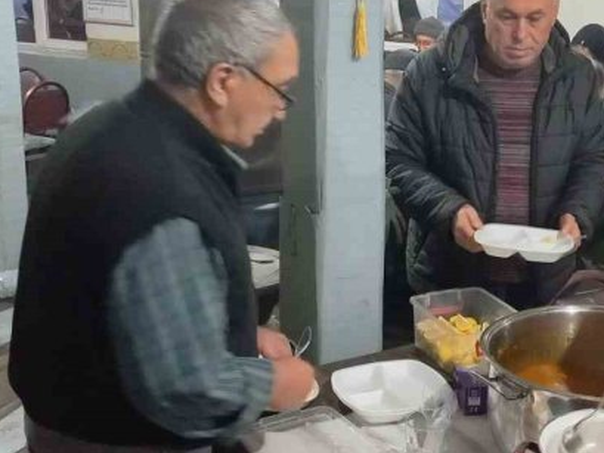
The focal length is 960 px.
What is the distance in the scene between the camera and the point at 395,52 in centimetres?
615

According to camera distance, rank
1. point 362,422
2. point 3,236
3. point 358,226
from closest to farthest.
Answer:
point 362,422 → point 358,226 → point 3,236

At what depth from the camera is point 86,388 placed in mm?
1479

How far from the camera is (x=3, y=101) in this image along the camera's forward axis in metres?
5.05

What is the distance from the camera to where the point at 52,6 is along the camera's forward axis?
29.4 ft

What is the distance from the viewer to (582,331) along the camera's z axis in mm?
1692

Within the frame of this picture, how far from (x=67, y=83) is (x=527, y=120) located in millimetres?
6739

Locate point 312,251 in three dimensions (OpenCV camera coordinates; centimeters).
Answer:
(3, 6, 227)

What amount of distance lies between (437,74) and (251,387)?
4.43 feet

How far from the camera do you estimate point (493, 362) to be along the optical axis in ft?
4.86

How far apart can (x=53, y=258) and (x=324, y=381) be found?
700mm

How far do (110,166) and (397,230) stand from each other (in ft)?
8.77

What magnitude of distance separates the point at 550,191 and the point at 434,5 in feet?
17.2

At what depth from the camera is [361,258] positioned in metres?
2.29

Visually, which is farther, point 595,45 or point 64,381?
point 595,45

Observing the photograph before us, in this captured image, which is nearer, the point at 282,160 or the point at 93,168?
the point at 93,168

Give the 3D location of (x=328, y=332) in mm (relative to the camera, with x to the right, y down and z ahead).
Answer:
(65, 254, 2306)

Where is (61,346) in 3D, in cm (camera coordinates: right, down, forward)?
(-35, 18, 147)

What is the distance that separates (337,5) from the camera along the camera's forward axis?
2127 mm

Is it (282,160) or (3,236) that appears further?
(3,236)

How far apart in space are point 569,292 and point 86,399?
152cm

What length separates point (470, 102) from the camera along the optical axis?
2479 mm

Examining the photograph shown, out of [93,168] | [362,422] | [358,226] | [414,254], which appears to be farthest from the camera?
[414,254]
